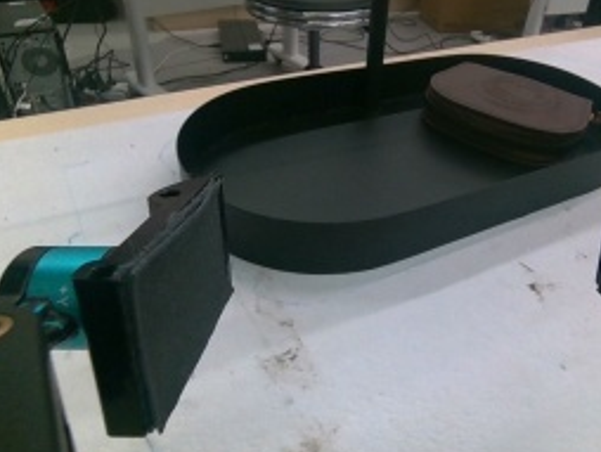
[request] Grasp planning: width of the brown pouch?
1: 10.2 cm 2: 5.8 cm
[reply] 1
